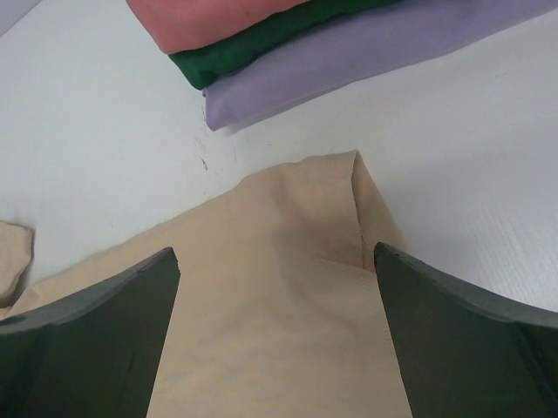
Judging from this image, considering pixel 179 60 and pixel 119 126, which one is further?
pixel 119 126

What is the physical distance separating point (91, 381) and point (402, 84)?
224 mm

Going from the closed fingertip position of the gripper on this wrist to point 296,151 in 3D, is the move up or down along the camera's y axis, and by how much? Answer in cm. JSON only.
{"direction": "up", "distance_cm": 6.2}

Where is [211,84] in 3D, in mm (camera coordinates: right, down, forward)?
(-50, -94, 245)

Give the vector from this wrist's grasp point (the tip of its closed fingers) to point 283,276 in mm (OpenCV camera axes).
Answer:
(4, 27, 90)

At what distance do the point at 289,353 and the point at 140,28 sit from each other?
0.327 metres

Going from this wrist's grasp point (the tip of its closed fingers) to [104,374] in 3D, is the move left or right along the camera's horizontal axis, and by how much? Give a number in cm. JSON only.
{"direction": "left", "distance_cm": 4.4}

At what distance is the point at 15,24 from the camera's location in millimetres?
429

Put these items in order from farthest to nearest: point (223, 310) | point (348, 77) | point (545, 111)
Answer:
point (223, 310)
point (348, 77)
point (545, 111)

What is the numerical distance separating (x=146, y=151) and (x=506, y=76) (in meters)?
0.280

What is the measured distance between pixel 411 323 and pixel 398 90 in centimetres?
16.4

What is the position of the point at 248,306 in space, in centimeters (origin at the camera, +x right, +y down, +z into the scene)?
(-2.3, 6.8, 25.0)

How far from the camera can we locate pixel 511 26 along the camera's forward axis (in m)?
0.197

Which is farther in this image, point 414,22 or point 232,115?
point 232,115

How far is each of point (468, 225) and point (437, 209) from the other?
0.063 ft

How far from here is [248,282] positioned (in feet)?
0.826

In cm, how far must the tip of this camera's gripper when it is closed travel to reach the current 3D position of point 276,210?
10.0

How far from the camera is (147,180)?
1.002 feet

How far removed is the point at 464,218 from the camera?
0.649 ft

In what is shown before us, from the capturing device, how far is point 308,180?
0.240m

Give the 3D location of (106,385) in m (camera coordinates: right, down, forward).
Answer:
(-0.045, 0.045, 0.088)

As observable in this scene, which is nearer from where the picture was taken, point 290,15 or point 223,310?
point 290,15

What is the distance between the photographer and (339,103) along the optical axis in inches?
9.30

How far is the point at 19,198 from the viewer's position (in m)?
0.387

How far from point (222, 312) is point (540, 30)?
10.63 inches

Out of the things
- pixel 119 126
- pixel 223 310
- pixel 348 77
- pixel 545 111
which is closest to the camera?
pixel 545 111

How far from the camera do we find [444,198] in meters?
0.203
